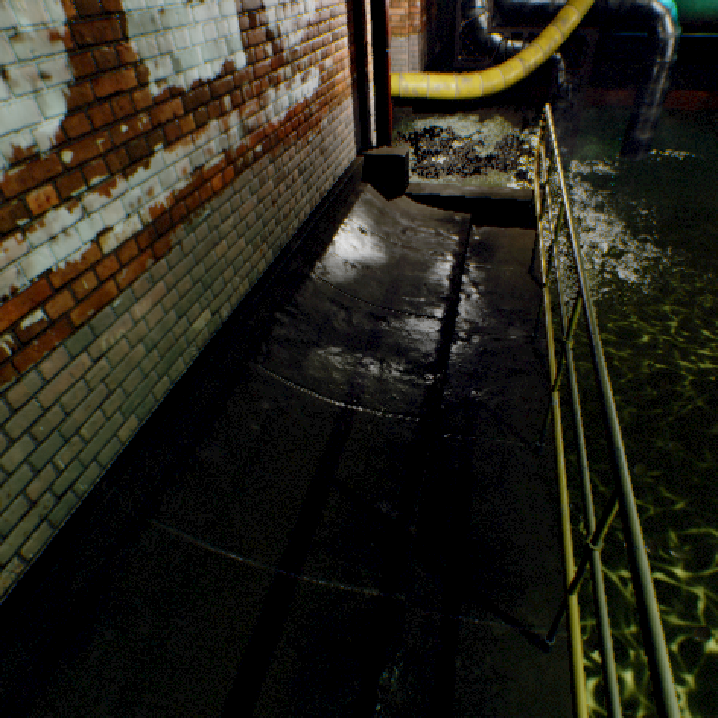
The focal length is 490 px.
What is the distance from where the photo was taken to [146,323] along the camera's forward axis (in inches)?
104

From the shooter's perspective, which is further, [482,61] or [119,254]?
[482,61]

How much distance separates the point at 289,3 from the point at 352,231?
1907mm

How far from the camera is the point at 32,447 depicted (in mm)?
2035

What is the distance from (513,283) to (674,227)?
15.3 m

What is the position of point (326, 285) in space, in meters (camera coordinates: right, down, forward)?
(-0.27, -0.64, 4.35)

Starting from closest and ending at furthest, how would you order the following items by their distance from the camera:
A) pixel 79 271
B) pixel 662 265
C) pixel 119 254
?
1. pixel 79 271
2. pixel 119 254
3. pixel 662 265

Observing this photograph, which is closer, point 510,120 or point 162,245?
point 162,245

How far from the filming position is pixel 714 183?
1583cm

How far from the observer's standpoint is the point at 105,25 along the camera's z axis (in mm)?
2223

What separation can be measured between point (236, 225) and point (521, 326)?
8.34ft

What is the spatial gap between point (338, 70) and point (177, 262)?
345 centimetres

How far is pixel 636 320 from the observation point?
1332 centimetres

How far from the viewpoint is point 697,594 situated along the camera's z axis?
696 cm

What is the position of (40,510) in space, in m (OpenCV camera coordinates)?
(-1.29, 0.62, 2.09)

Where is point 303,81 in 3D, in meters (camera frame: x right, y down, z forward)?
(-0.45, -2.35, 4.32)

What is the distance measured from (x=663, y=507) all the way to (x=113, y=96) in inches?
380

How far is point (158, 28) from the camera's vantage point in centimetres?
254

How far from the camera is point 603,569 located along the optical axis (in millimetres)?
7484

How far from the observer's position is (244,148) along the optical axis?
344 cm

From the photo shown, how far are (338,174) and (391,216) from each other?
2.46 ft

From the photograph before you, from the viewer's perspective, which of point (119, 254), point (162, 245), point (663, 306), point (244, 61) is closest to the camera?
point (119, 254)

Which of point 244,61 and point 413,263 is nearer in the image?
point 244,61
